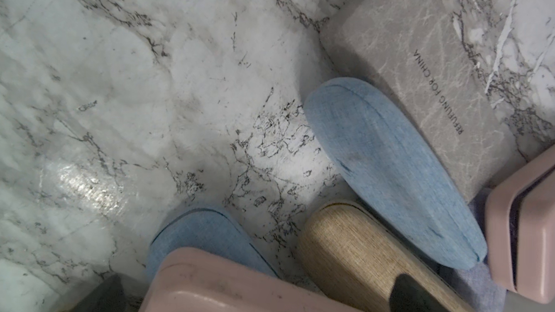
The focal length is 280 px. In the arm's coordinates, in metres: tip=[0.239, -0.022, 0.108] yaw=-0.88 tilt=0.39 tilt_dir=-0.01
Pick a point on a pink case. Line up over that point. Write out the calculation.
Pink case: at (552, 191)
Where the gripper would land: (213, 184)
Offset right in the image ≈ 0.215 m
Offset up in the image ≈ -0.004 m
Image right, in the arm's axes = (cos(yaw), sin(yaw)) = (cos(-0.88), sin(-0.88)) = (0.637, -0.771)
Image up, in the arm's axes = (-sin(yaw), cos(yaw)) = (0.771, 0.637)
Move = offset right · image right + offset up · image up = 0.215 · (0.637, -0.771) + (-0.004) · (0.771, 0.637) = (0.134, -0.168) m
Goal = tip + move = (0.239, -0.022) + (0.134, -0.168) = (0.373, -0.190) m
Length of the move = √(0.134² + (-0.168)²) = 0.215 m
Lined up before the move (within 0.02 m)? 0.215 ≥ 0.02, so no
